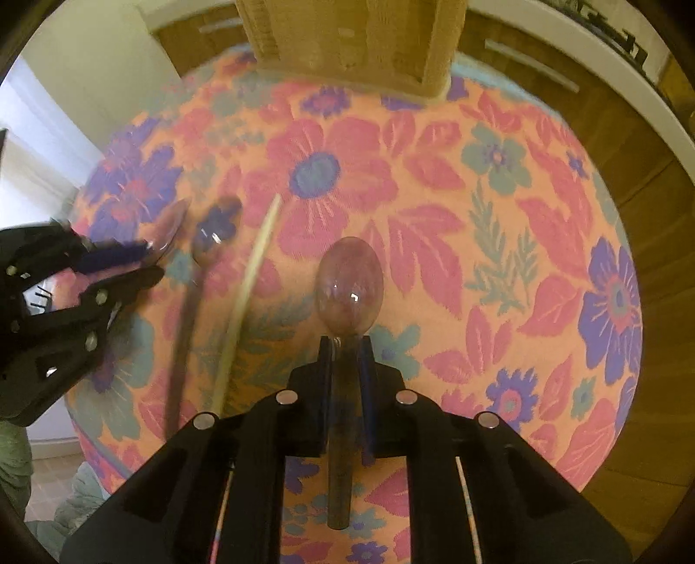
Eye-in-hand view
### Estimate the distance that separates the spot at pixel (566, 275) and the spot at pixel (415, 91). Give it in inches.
7.0 in.

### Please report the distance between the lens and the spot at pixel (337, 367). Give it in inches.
5.0 in.

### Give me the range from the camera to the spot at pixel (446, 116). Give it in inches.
6.7 in.

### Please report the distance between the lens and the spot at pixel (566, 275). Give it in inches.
5.4 in.

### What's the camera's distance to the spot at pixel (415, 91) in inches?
6.6 in.

